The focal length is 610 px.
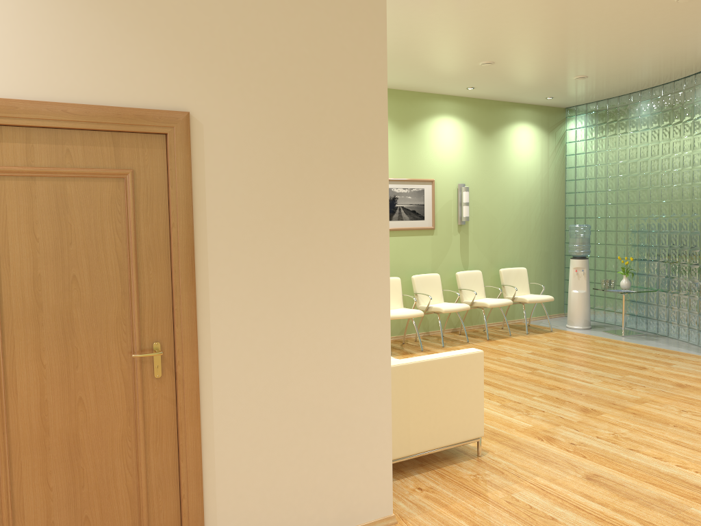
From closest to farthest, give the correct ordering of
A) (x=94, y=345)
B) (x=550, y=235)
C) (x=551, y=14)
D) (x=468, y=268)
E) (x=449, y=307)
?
(x=94, y=345) < (x=551, y=14) < (x=449, y=307) < (x=468, y=268) < (x=550, y=235)

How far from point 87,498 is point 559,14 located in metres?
4.97

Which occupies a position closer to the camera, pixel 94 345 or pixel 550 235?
pixel 94 345

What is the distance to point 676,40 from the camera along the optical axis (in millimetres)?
5982

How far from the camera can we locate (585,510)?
3396 mm

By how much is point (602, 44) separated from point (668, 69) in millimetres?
1678

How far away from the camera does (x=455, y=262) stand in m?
8.71

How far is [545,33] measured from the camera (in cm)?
568

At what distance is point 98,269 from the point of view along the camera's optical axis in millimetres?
2482

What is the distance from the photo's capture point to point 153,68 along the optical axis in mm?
2540

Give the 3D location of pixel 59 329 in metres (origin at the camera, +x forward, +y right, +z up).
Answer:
(2.42, -1.16, -0.27)

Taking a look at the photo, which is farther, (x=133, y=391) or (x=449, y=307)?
(x=449, y=307)

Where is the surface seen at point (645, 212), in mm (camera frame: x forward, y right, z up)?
(8425, 4090, 698)

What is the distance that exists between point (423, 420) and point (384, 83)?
2.11m

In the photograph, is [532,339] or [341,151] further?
[532,339]

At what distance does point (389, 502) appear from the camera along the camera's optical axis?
327 cm

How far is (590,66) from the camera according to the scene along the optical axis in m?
7.00

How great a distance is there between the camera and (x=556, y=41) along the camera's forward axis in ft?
19.5

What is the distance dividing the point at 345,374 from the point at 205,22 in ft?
5.84

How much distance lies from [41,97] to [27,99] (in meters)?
0.05

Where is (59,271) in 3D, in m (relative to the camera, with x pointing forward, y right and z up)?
(2.41, -1.15, -0.03)

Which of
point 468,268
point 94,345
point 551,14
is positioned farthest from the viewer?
point 468,268

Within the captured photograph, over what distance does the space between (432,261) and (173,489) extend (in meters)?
6.21
